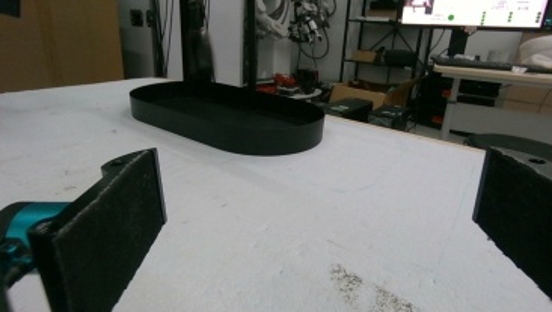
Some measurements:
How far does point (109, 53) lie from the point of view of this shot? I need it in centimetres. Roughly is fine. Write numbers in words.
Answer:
one hundred seventy-two centimetres
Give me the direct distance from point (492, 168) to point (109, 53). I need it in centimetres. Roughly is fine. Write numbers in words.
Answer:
one hundred ninety-six centimetres
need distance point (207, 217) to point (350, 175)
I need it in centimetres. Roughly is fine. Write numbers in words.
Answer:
fourteen centimetres
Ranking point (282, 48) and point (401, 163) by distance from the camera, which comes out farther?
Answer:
point (282, 48)
